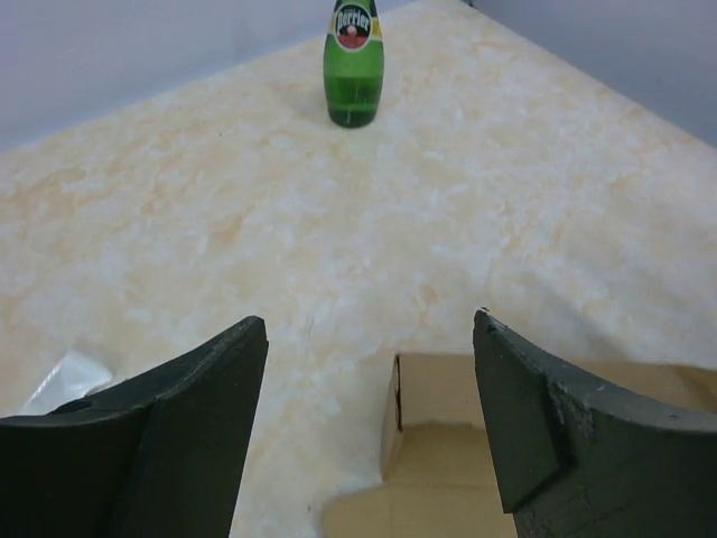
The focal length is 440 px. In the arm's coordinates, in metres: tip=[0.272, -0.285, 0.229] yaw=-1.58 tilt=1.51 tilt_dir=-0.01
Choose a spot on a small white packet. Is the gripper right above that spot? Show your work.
Small white packet: at (78, 374)
Going straight down, the gripper lands at: (357, 467)
Gap right in the image ≈ -0.226 m
Gap up in the image ≈ 0.064 m
Image right, in the arm's axes = (cos(yaw), sin(yaw)) = (cos(-1.58), sin(-1.58)) = (-0.009, -1.000)
Image up, in the arm's axes = (-sin(yaw), cos(yaw)) = (1.000, -0.009)
Move = gap right × image right + gap up × image up = -0.226 × (-0.009, -1.000) + 0.064 × (1.000, -0.009) = (0.066, 0.225) m
New position = tip + move = (0.272, -0.285) + (0.066, 0.225) = (0.338, -0.060) m
Length of the move = √(0.066² + 0.225²) = 0.234 m
Lined up (within 0.02 m)? 0.234 ≥ 0.02, so no
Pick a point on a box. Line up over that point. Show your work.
Box: at (437, 492)
Going straight down, the gripper lands at: (357, 467)
Gap right in the image ≈ 0.058 m
Gap up in the image ≈ -0.015 m
Image right, in the arm's axes = (cos(yaw), sin(yaw)) = (cos(-1.58), sin(-1.58)) = (-0.009, -1.000)
Image up, in the arm's axes = (-sin(yaw), cos(yaw)) = (1.000, -0.009)
Move = gap right × image right + gap up × image up = 0.058 × (-0.009, -1.000) + (-0.015) × (1.000, -0.009) = (-0.016, -0.058) m
New position = tip + move = (0.272, -0.285) + (-0.016, -0.058) = (0.256, -0.343) m
Length of the move = √((-0.016)² + (-0.058)²) = 0.060 m
Lined up to begin with (within 0.02 m)? 0.060 ≥ 0.02, so no
